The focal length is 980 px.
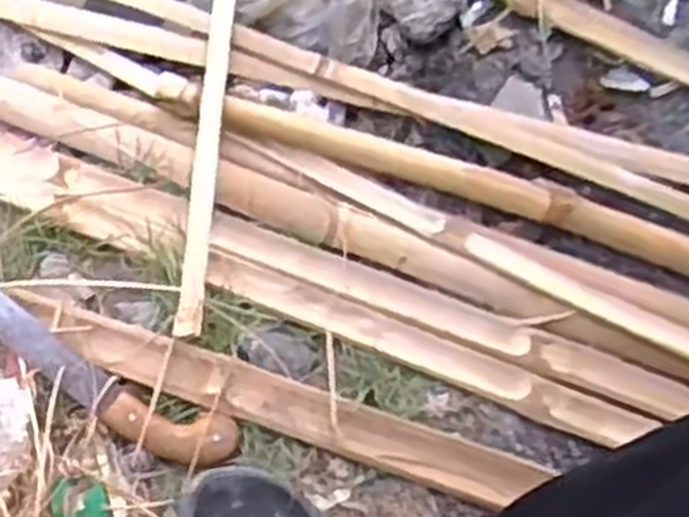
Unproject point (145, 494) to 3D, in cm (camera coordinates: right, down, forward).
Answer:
(-14.5, 17.3, 70.2)

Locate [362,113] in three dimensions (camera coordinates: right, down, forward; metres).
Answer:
(0.006, -0.117, 0.855)

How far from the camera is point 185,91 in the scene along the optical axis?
80.5 centimetres

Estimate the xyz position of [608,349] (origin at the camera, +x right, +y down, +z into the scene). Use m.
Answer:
(0.179, 0.070, 0.798)

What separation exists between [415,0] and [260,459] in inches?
16.27

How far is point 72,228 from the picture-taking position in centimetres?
76.5

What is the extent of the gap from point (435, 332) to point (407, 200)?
106mm

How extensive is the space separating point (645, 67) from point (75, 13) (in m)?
0.479

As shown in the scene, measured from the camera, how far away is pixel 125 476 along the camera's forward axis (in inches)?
27.76

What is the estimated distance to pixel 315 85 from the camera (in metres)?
0.844

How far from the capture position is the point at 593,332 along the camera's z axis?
31.59 inches

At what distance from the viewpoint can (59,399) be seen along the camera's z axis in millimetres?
698

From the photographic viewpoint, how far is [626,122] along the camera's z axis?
3.028ft

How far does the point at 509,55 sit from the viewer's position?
0.927m

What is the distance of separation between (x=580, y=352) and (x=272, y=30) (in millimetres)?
356

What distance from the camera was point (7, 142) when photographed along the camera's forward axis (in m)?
0.779

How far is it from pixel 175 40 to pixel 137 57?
3.6 centimetres
